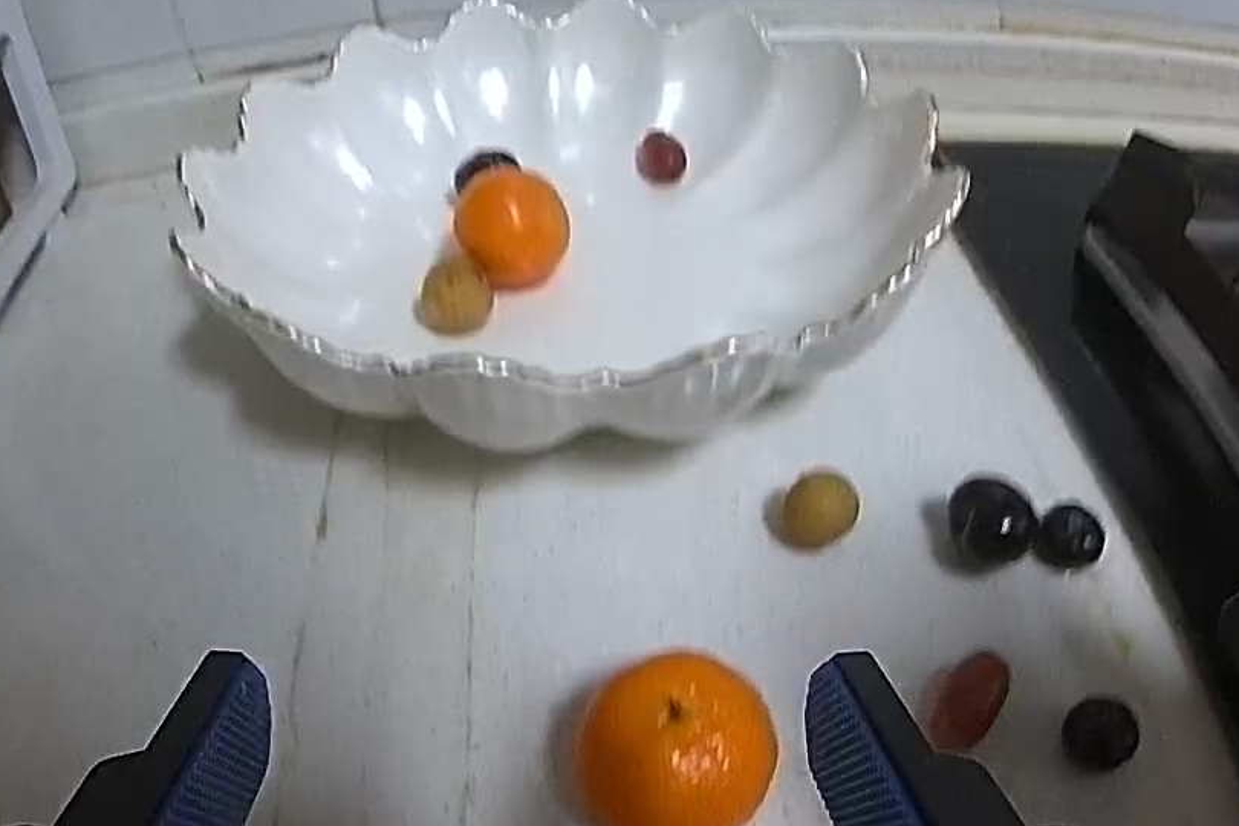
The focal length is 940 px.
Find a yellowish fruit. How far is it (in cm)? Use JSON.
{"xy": [820, 511], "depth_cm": 25.9}
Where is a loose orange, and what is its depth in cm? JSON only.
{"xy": [675, 748], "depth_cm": 19.1}
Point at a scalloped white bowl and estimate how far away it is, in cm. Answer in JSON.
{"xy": [702, 361], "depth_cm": 22.7}
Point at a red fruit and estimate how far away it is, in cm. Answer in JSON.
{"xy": [970, 698], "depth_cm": 21.3}
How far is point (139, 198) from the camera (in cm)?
46.9
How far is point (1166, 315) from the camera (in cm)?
30.6
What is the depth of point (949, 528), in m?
0.268
